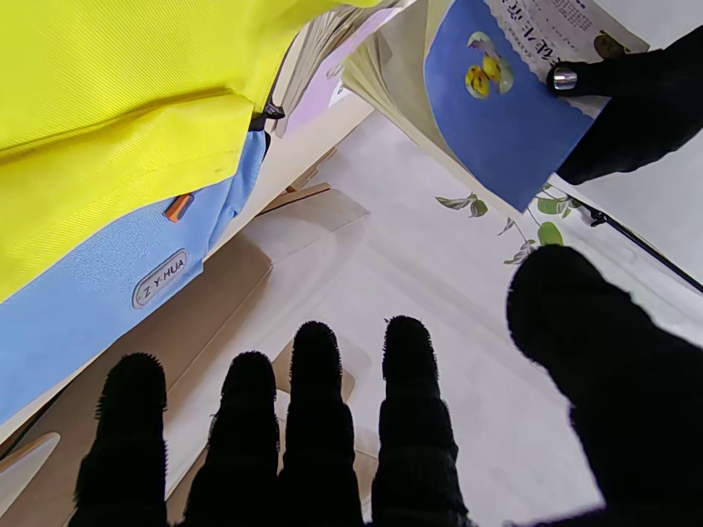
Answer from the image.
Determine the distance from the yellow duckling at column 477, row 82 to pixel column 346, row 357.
The real-world distance between the yellow duckling at column 477, row 82 and pixel column 346, row 357 is approximately 0.436m.
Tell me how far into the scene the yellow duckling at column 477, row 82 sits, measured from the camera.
The yellow duckling at column 477, row 82 sits 0.293m from the camera.
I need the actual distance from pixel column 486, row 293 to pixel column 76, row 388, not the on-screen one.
Pixel column 486, row 293 and pixel column 76, row 388 sit about 0.694m from each other.
